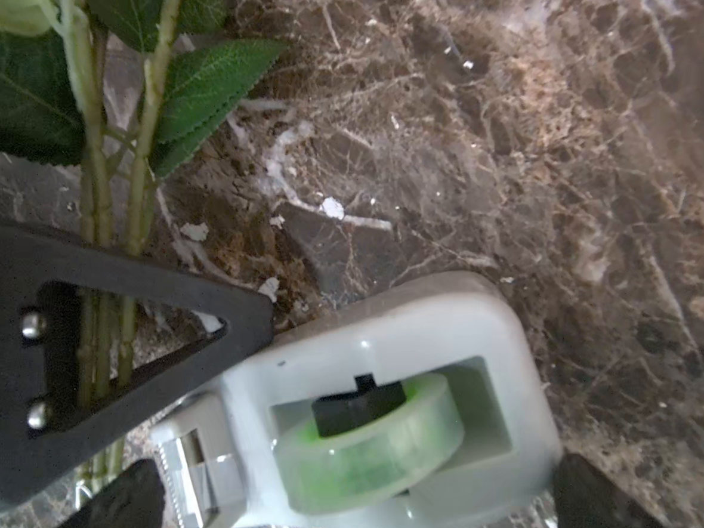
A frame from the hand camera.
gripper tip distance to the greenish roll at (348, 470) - 0.3 centimeters
